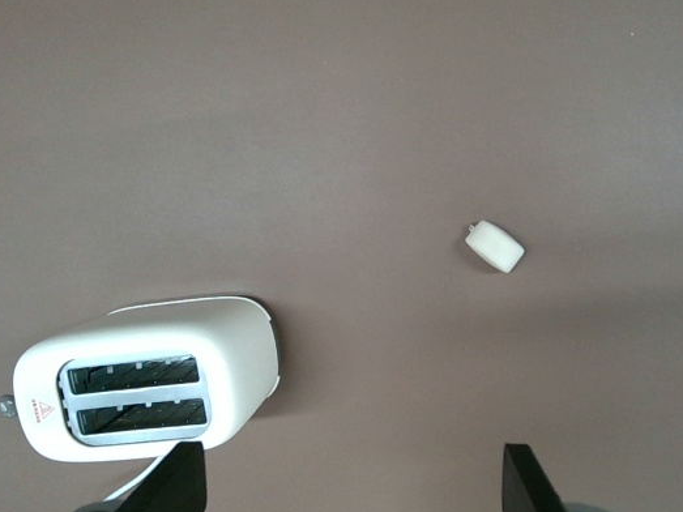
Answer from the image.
Prompt: How far must the arm move sideways so the gripper is aligned with the toaster (centimeters)? A rough figure will do.
Response: left: 21 cm

Prompt: How far is the bun displaced sideways from the gripper fingers (centimeters)? A rough figure will do.
Response: right: 13 cm

Prompt: How much distance separates the camera from the toaster (centimeters)? A rough figure will do.
Response: 47 cm

Prompt: Tool tip moves 60 cm along its heading. Still short of the bun afterwards? True or false?
Response: false

